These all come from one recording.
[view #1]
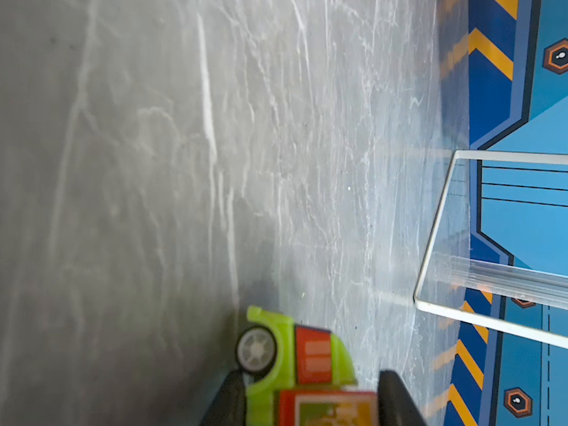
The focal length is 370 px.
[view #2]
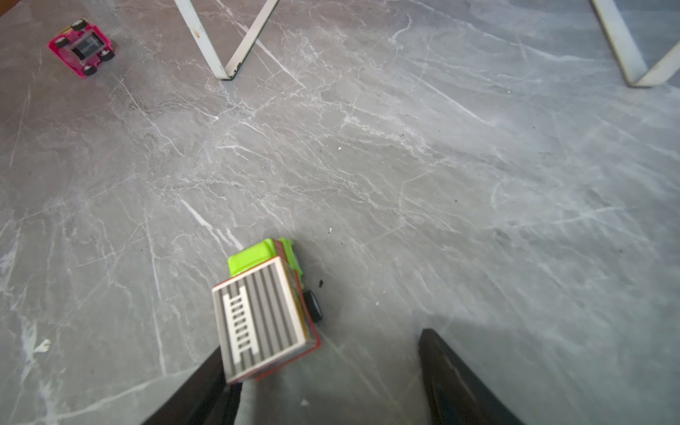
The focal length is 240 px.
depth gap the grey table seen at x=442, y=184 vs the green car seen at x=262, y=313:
5.3 centimeters
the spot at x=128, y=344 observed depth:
11.5 centimeters
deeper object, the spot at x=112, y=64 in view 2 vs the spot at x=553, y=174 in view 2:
the spot at x=112, y=64 in view 2
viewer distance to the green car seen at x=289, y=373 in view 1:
9.4 centimeters
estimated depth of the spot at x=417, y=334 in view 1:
34.1 centimeters
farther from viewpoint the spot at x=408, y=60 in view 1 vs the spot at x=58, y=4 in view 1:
the spot at x=408, y=60 in view 1
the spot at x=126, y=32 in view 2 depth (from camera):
26.7 centimeters
